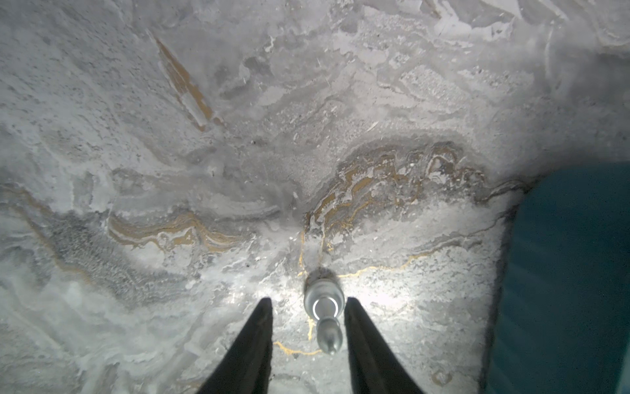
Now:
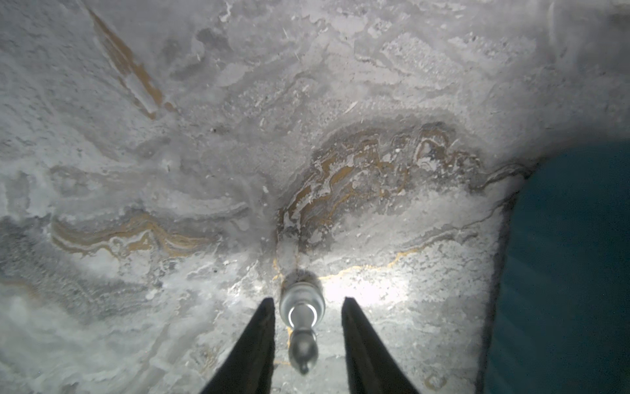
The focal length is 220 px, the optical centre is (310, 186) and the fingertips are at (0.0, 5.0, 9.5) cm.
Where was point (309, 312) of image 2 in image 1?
[331, 304]
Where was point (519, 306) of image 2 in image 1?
[518, 307]
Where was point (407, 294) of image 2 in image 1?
[417, 294]
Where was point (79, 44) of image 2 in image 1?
[145, 67]
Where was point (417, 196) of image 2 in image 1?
[428, 206]
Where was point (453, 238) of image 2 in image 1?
[460, 244]
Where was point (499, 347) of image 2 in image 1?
[502, 346]
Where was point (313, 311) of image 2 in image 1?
[335, 304]
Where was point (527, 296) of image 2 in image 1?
[525, 298]
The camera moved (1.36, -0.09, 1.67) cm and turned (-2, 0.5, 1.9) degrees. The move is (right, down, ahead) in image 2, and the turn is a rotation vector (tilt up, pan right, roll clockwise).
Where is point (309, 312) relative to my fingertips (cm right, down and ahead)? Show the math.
Same point in image 1: (331, 304)
Lens distortion: small
Without the rotation = (331, 304) rotated by (2, -0.5, -1.9) degrees = (332, 293)
Disparity in x = 332 − 309 = 23 px
Pixels from centre = 332 − 310 = 22 px
Depth = (focal length × move right − pixels from centre × move ahead) ÷ disparity = (220 × 1.36 − 22 × 1.67) ÷ 23 = (299.2 − 36.74) ÷ 23 = 262.46 ÷ 23 = 11.4 cm
Right of the camera ≈ -0.1 cm
Down from the camera ≈ 6.1 cm
Offset = (right, down, depth) − fingertips = (-0.1, 6.1, 11.4) − (0.0, 5.0, 9.5) = (-0.1, 1.1, 1.9) cm
Between the fingers? no
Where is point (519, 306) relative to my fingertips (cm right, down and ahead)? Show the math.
Same point in image 1: (518, 307)
Lens distortion: small, but non-square pixels can throw off triangulation
Estimated depth ≈ 11.2 cm
Right of the camera ≈ 10.7 cm
Down from the camera ≈ 5.8 cm
Offset = (right, down, depth) − fingertips = (10.7, 5.8, 11.2) − (0.0, 5.0, 9.5) = (10.7, 0.8, 1.7) cm
Between the fingers? no
